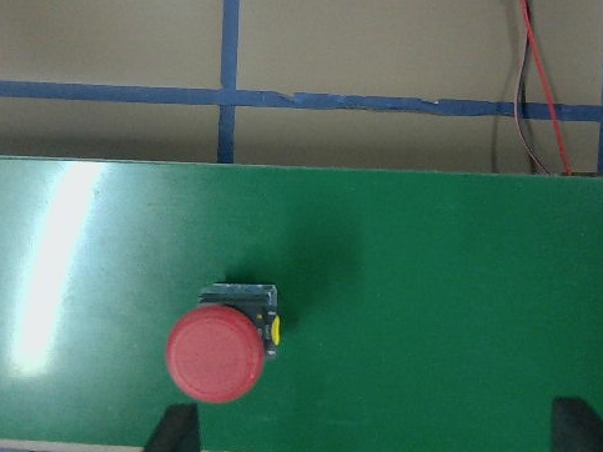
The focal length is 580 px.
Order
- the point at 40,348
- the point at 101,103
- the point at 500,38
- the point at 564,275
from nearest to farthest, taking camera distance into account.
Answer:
1. the point at 564,275
2. the point at 40,348
3. the point at 500,38
4. the point at 101,103

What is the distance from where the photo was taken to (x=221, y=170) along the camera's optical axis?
0.965 ft

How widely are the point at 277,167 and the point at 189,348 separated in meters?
0.099

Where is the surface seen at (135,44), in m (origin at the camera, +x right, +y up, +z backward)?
(-0.104, 0.114, -0.362)

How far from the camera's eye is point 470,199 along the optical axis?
286mm

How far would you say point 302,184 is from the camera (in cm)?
29.2

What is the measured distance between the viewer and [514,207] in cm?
28.5

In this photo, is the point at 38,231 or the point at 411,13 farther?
the point at 411,13

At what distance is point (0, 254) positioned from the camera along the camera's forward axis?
308 mm

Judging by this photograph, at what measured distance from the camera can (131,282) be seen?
30.4 centimetres

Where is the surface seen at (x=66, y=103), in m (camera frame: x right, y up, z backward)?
(-0.148, 0.078, -0.369)

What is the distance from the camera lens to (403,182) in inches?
11.31

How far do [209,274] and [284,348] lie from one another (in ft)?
0.178

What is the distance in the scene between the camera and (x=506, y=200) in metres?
0.285

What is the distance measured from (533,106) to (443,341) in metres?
0.158

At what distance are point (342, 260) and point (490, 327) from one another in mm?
83

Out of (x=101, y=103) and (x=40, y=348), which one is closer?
(x=40, y=348)

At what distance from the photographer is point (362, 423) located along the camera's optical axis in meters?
0.299

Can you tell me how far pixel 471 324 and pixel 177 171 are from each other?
0.552 feet

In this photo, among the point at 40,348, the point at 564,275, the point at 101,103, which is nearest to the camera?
the point at 564,275

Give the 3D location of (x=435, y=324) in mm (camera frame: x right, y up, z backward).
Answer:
(68, -50, -294)

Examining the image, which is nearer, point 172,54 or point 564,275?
point 564,275

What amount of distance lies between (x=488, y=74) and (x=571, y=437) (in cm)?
26.2
